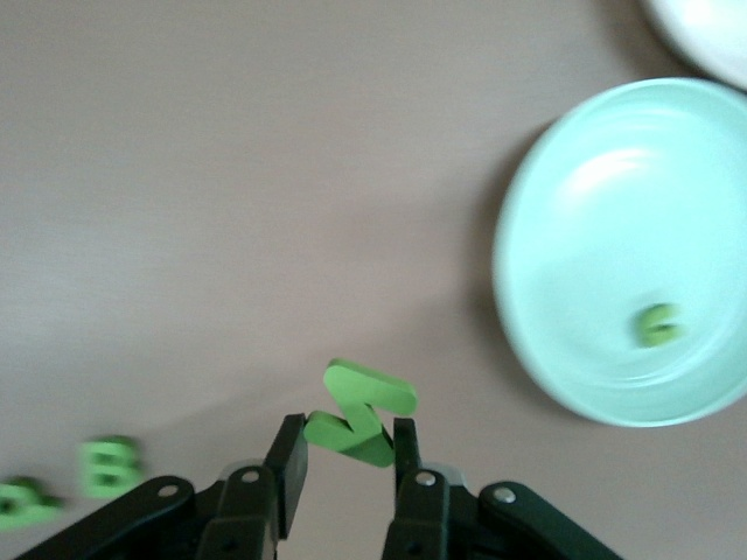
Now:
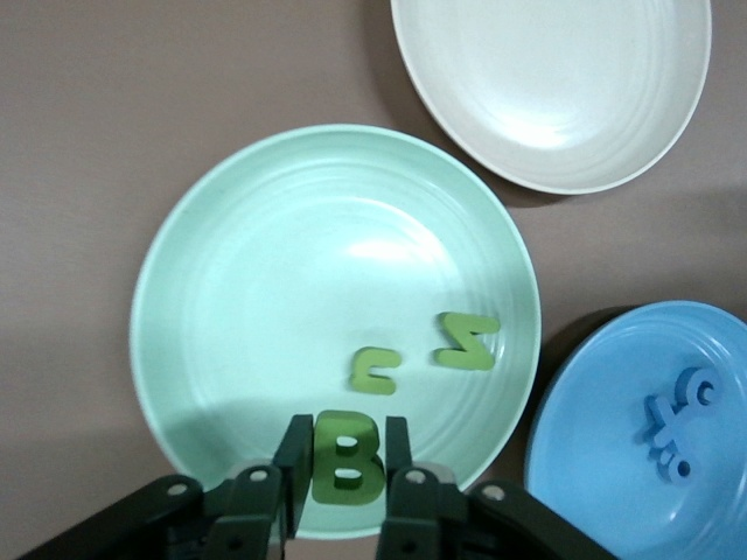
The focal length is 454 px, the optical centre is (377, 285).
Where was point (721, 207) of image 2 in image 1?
out of view
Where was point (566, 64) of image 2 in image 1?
out of view
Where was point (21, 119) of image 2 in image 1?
[400, 150]
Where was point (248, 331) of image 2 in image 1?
[601, 274]
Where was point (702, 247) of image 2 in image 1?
out of view
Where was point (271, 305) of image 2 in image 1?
[613, 247]
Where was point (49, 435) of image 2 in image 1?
[475, 389]
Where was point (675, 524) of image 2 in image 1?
out of view
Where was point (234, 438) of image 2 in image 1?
[612, 359]
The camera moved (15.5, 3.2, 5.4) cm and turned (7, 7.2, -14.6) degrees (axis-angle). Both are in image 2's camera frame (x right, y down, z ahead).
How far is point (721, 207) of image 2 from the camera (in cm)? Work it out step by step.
Same point in image 1: out of view, so can't triangulate
Estimated depth: about 30.3 cm
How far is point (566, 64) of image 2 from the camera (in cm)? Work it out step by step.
Same point in image 1: out of view, so can't triangulate
Estimated depth: about 26.4 cm
